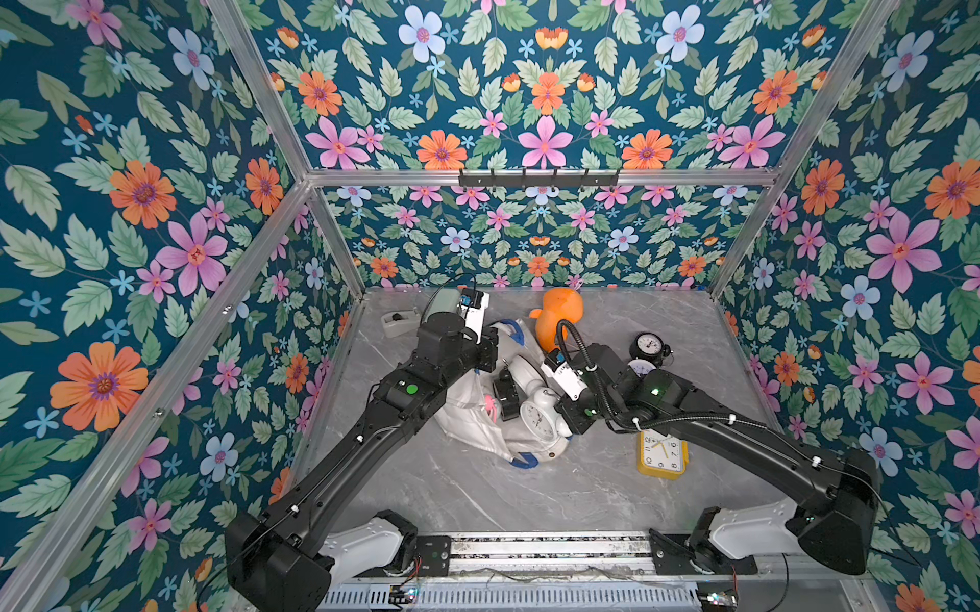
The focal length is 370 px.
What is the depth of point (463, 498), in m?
0.834
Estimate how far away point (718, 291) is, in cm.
124.9
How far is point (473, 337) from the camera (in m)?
0.657
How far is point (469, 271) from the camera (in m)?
1.215
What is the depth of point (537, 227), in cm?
109.4
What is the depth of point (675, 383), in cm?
52.9
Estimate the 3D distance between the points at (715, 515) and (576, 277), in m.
0.771
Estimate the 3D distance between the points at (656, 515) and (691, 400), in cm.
43.8
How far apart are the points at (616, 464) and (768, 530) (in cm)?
37.5
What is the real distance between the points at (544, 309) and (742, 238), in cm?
60.8
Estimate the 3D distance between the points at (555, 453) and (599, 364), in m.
0.389
